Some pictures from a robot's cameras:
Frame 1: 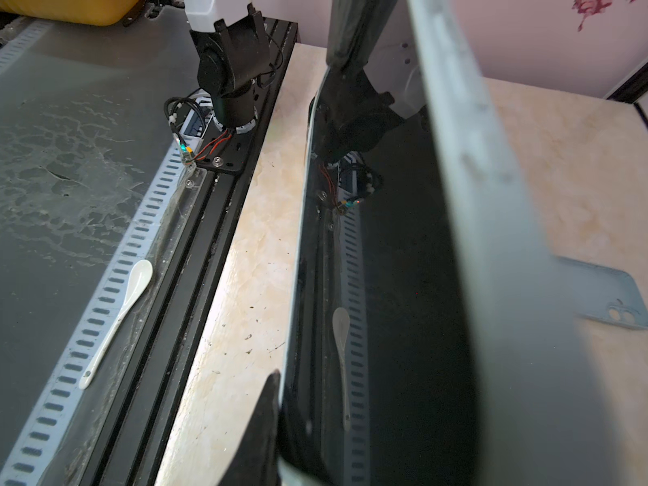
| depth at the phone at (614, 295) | 39.3 centimetres |
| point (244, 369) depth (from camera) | 29.0 centimetres |
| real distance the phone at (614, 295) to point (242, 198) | 51.1 centimetres |
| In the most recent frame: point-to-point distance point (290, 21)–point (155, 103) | 35.8 centimetres |
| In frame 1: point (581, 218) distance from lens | 44.6 centimetres |
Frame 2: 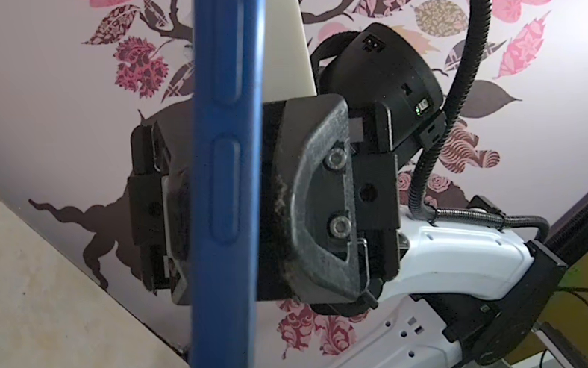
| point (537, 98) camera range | 78.1 centimetres |
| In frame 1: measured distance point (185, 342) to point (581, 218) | 57.9 centimetres |
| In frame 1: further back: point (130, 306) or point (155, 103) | point (155, 103) |
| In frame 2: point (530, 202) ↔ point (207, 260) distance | 83.4 centimetres |
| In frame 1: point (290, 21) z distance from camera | 58.2 centimetres |
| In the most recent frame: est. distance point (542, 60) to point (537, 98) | 5.0 centimetres |
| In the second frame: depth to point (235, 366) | 6.0 centimetres |
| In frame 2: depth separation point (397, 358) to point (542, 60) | 27.6 centimetres |
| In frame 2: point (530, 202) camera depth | 81.4 centimetres |
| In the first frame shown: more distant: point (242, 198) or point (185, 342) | point (242, 198) |
